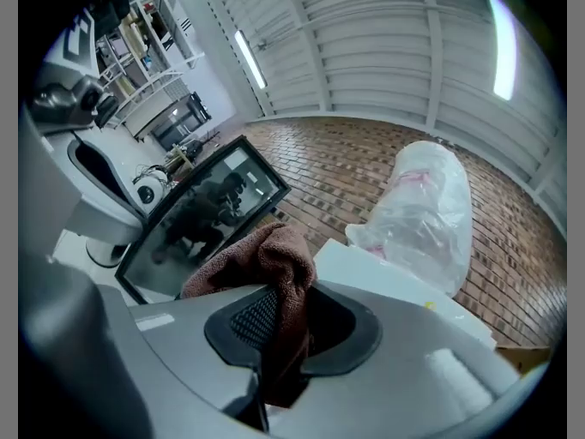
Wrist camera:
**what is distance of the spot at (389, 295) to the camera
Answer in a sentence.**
The depth is 3.9 inches.

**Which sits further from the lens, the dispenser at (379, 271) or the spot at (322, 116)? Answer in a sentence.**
It's the spot at (322, 116).

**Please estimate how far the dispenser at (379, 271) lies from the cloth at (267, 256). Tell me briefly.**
About 4.6 inches, straight-line.

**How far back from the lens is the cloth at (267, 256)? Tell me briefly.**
Estimated at 3.5 inches.

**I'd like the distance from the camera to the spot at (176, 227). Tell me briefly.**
Maybe 18.4 inches.

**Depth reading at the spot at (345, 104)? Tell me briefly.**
Approximately 61.9 inches.

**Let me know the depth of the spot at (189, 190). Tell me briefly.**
19.4 inches or so.

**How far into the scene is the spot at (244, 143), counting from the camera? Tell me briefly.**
22.5 inches, roughly.

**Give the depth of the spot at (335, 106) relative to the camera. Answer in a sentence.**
Its depth is about 67.3 inches.

